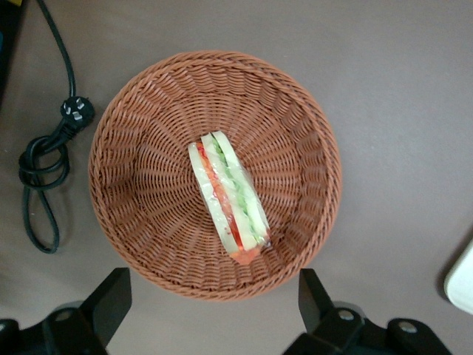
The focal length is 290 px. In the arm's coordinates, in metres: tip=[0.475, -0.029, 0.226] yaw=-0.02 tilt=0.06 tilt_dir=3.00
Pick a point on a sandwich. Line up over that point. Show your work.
Sandwich: pixel (228, 196)
Where the gripper would land: (232, 216)
Gap right in the picture ≈ -0.004 m
Gap up in the picture ≈ 0.016 m
Picture right, in the arm's axes = (cos(yaw), sin(yaw)) = (cos(-0.02), sin(-0.02)) = (1.000, -0.020)
Picture up, in the arm's axes = (-sin(yaw), cos(yaw)) = (0.020, 1.000)
Move = gap right × picture right + gap up × picture up = -0.004 × (1.000, -0.020) + 0.016 × (0.020, 1.000) = (-0.004, 0.016) m
New position = tip + move = (0.475, -0.029) + (-0.004, 0.016) = (0.471, -0.013) m
Length of the move = √((-0.004)² + 0.016²) = 0.016 m
Lined up before moving (within 0.02 m)? 0.016 < 0.02, so yes
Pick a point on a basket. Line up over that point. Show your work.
Basket: pixel (133, 192)
Where the gripper would land: (232, 216)
Gap right in the picture ≈ -0.137 m
Gap up in the picture ≈ 0.004 m
Picture right, in the arm's axes = (cos(yaw), sin(yaw)) = (cos(-0.02), sin(-0.02)) = (1.000, -0.020)
Picture up, in the arm's axes = (-sin(yaw), cos(yaw)) = (0.020, 1.000)
Move = gap right × picture right + gap up × picture up = -0.137 × (1.000, -0.020) + 0.004 × (0.020, 1.000) = (-0.137, 0.007) m
New position = tip + move = (0.475, -0.029) + (-0.137, 0.007) = (0.338, -0.022) m
Length of the move = √((-0.137)² + 0.007²) = 0.137 m
Lined up before moving (within 0.02 m)? 0.137 ≥ 0.02, so no
